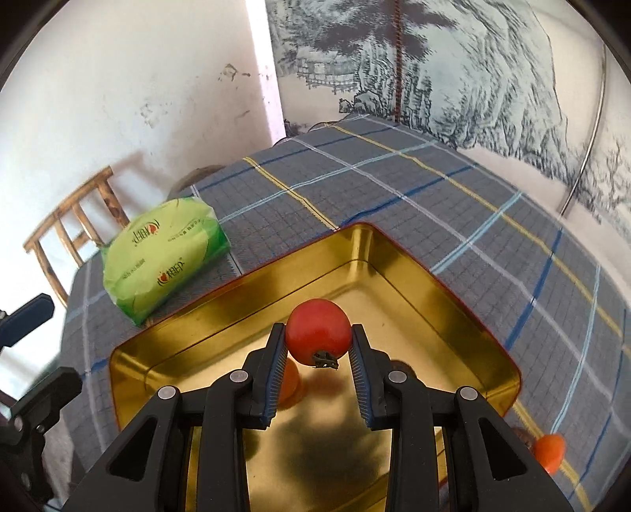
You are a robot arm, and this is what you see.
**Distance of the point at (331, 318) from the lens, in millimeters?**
106 mm or so.

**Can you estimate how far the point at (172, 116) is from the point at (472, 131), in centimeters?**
Best guess: 91.8 cm.

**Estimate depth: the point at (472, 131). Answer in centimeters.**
I'd estimate 41.8 cm.

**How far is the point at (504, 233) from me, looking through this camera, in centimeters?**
Maybe 24.4 cm.

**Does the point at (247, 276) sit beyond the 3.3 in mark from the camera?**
Yep

